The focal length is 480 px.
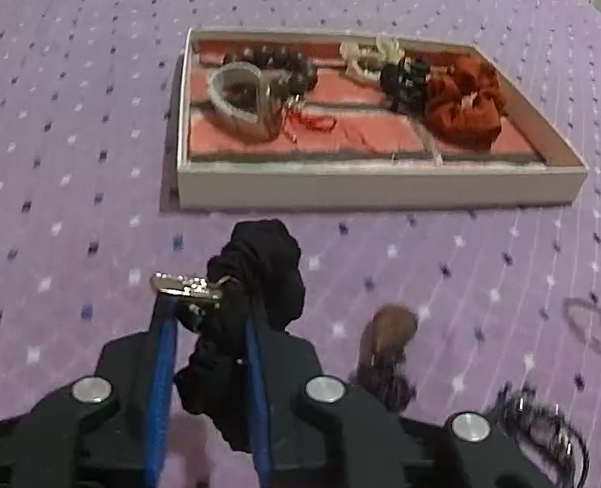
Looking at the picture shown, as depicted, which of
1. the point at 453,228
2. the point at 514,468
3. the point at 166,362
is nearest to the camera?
the point at 514,468

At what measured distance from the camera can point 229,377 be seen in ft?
0.351

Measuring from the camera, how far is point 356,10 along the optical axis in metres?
0.628

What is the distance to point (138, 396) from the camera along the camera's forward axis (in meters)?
0.076

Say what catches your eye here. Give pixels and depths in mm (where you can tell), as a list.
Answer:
- white jewelry tray (375, 186): 320 mm
- black scrunchie (254, 276): 121 mm
- dark tassel (387, 348): 240 mm
- black cord bracelet (543, 432)

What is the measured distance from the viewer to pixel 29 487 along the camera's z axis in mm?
50

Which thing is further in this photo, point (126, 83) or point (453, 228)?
point (126, 83)

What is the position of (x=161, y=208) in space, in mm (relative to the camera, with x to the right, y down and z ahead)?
(-92, -23, 311)

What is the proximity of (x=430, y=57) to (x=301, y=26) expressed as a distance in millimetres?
167

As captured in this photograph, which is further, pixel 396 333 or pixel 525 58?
pixel 525 58

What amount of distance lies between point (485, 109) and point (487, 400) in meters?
0.260

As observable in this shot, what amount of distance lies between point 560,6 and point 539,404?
964mm

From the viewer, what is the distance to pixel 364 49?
0.492 meters

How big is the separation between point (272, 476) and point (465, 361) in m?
0.210

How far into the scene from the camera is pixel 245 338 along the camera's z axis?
3.99 inches

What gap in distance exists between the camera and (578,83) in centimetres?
55.5

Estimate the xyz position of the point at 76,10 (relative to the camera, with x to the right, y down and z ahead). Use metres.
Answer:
(-0.304, -0.323, 0.559)

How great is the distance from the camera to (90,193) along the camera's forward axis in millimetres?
313
